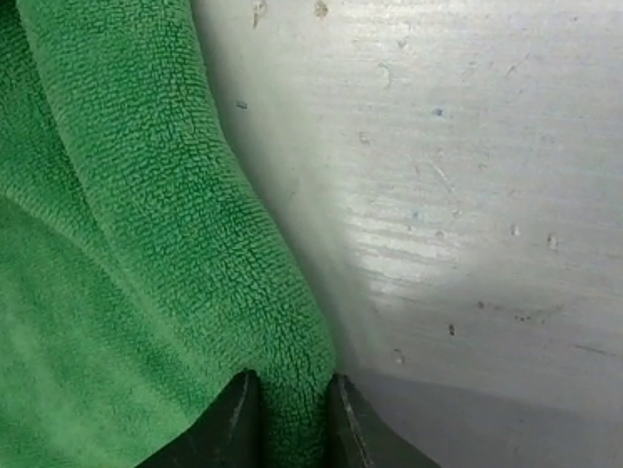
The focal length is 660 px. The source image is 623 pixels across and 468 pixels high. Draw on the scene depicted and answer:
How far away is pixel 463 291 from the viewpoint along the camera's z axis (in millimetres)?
130

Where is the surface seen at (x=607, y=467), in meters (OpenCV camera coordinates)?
(0.056, 0.044, 0.121)

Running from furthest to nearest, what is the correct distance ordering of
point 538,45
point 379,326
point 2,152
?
point 2,152 → point 379,326 → point 538,45

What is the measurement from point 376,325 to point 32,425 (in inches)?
4.99

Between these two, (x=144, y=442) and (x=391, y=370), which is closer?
(x=391, y=370)

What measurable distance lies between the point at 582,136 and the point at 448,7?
0.108 ft

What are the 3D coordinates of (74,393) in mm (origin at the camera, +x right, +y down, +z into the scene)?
(-70, 47, 188)

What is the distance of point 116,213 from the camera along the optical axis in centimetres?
15.1

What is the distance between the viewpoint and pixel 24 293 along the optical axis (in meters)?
0.190

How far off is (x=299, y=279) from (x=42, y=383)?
100 millimetres

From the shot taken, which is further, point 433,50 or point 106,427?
point 106,427

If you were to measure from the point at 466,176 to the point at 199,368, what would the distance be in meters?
0.076

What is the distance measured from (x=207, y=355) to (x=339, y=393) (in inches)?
1.52

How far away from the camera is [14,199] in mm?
175

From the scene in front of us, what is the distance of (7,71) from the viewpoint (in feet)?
0.542

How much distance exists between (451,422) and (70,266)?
4.29 inches

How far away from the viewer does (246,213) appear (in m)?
0.146

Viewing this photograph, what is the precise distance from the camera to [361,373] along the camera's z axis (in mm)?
146

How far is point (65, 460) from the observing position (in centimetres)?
19.8

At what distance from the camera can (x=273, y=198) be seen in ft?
0.490

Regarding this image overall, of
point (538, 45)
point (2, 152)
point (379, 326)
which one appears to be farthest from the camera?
point (2, 152)

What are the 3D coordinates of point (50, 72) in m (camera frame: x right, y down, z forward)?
(-0.059, -0.036, 0.153)

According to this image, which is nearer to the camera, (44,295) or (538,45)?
(538,45)
